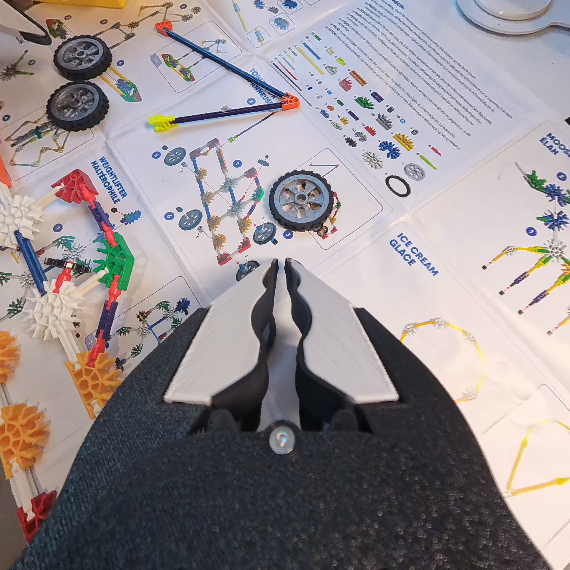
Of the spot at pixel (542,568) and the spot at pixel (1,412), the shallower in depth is the spot at pixel (542,568).
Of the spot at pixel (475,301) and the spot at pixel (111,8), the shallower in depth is the spot at pixel (475,301).
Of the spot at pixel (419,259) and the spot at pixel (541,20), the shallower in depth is the spot at pixel (419,259).
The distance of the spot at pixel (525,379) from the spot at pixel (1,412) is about 0.30 meters.
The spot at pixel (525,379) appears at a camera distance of 0.14 meters.
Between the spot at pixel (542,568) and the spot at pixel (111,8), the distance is 0.42 meters.
